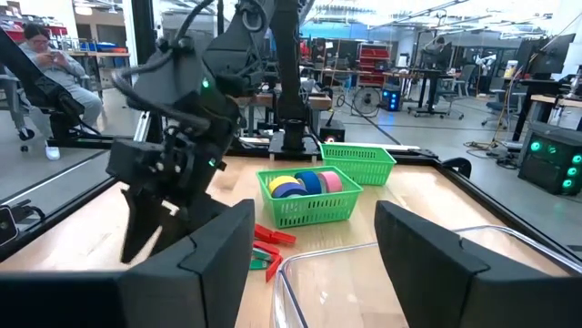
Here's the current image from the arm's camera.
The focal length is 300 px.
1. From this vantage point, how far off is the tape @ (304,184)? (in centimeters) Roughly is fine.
I'd say 47 centimeters.
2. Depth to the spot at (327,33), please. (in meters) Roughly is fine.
Approximately 4.43 meters.
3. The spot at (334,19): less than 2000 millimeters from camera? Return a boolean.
False
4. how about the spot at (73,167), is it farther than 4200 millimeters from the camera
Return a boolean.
False
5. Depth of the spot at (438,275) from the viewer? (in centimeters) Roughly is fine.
Close to 7 centimeters.
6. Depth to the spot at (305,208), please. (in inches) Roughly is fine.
Depth: 17 inches.
